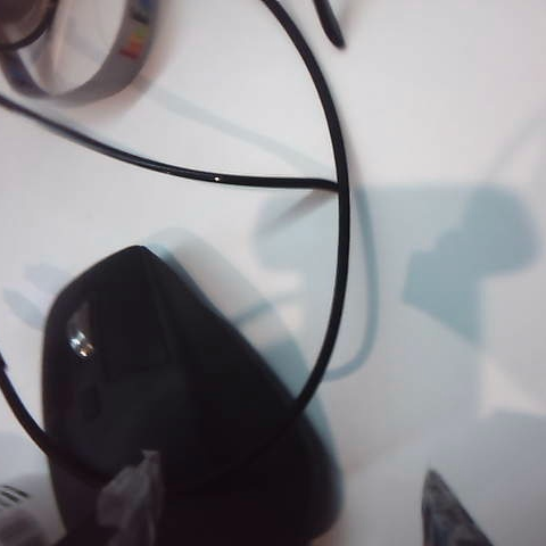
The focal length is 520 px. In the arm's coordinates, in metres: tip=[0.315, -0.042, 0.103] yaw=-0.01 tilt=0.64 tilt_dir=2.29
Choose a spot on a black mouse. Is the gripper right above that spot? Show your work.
Black mouse: at (166, 415)
Where the gripper would land: (411, 378)
Error right in the picture ≈ -0.061 m
Error up in the picture ≈ -0.010 m
Picture right, in the arm's axes = (cos(yaw), sin(yaw)) = (cos(-0.01), sin(-0.01)) = (1.000, -0.010)
Picture up, in the arm's axes = (-sin(yaw), cos(yaw)) = (0.010, 1.000)
Move = error right × picture right + error up × picture up = -0.061 × (1.000, -0.010) + (-0.010) × (0.010, 1.000) = (-0.061, -0.009) m
Goal = tip + move = (0.315, -0.042) + (-0.061, -0.009) = (0.254, -0.051) m
Distance to move = √((-0.061)² + (-0.009)²) = 0.062 m
Lined up (within 0.02 m)? 0.062 ≥ 0.02, so no
